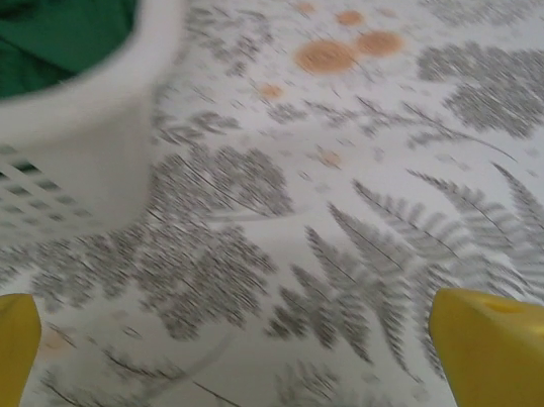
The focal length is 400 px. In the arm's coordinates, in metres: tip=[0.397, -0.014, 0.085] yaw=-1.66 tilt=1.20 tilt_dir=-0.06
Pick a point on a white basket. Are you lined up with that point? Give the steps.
White basket: at (51, 164)
Going straight down, the gripper lands at: (249, 386)
Offset right in the picture ≈ -0.051 m
Offset up in the picture ≈ 0.040 m
Picture right, in the arm's axes = (cos(yaw), sin(yaw)) = (cos(-1.66), sin(-1.66)) = (-0.089, -0.996)
Picture up, in the arm's axes = (-sin(yaw), cos(yaw)) = (0.996, -0.089)
Move = offset right × picture right + offset up × picture up = -0.051 × (-0.089, -0.996) + 0.040 × (0.996, -0.089) = (0.044, 0.047) m
Target = tip + move = (0.397, -0.014) + (0.044, 0.047) = (0.441, 0.033) m
Distance to move = √(0.044² + 0.047²) = 0.064 m
Lined up (within 0.02 m)? 0.064 ≥ 0.02, so no
